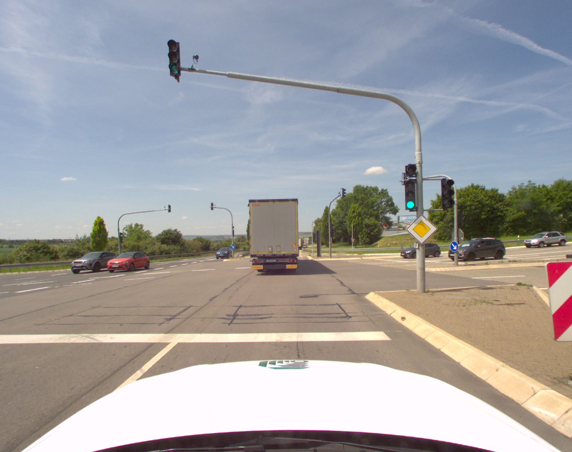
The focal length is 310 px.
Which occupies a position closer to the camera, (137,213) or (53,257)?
(137,213)

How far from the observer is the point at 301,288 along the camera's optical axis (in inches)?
428

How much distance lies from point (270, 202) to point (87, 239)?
4157cm

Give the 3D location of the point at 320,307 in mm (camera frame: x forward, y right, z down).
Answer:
(7527, 845, 2004)

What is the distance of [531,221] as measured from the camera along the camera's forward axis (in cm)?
4982

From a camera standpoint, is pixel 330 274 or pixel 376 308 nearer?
pixel 376 308

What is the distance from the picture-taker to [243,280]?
45.2 feet

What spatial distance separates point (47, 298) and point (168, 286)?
3880mm

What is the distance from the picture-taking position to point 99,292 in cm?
1071

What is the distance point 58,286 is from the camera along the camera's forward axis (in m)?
13.4

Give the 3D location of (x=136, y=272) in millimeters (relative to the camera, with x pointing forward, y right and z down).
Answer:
(20672, -10354, 3231)

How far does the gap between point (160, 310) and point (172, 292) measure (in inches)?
122

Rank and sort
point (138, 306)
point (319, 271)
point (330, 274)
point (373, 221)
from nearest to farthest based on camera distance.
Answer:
point (138, 306), point (330, 274), point (319, 271), point (373, 221)

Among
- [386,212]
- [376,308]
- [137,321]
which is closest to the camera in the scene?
[137,321]

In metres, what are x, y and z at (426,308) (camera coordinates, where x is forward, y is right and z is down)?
(6.39, 2.93, 1.73)

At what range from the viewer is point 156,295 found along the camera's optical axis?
979 cm

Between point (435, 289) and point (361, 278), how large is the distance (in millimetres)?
4722

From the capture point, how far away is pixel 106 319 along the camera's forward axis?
21.1 feet

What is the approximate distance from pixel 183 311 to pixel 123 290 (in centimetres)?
523

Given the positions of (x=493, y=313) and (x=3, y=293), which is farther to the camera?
(x=3, y=293)

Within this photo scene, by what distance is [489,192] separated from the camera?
173ft

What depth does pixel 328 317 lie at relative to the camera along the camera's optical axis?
6.53 meters

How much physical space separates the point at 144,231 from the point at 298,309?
75.4 m
